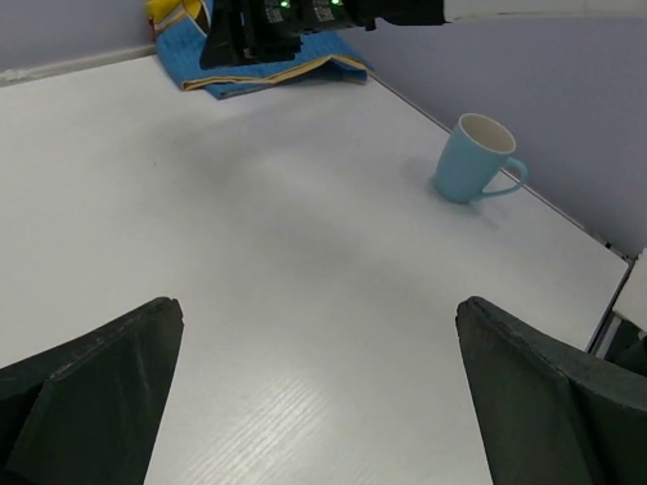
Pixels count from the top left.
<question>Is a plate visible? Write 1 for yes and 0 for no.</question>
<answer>0</answer>
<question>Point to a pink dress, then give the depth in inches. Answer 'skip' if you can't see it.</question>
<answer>skip</answer>
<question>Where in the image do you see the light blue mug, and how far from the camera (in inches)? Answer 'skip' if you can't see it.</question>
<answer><473, 160>, 25 in</answer>
